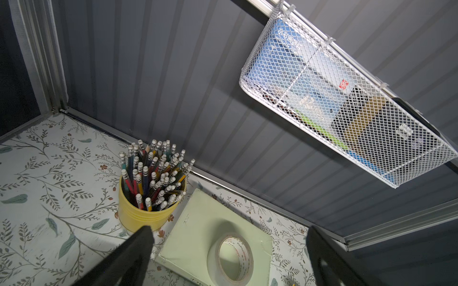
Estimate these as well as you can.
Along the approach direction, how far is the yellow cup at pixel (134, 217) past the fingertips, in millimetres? 129
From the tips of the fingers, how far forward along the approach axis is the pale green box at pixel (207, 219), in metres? 0.228
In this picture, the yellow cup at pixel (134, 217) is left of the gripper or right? left
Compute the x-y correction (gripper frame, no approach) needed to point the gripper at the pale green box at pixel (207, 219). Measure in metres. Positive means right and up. -0.055, -0.272
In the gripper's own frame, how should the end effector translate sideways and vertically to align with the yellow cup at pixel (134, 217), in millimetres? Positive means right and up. -162, -145
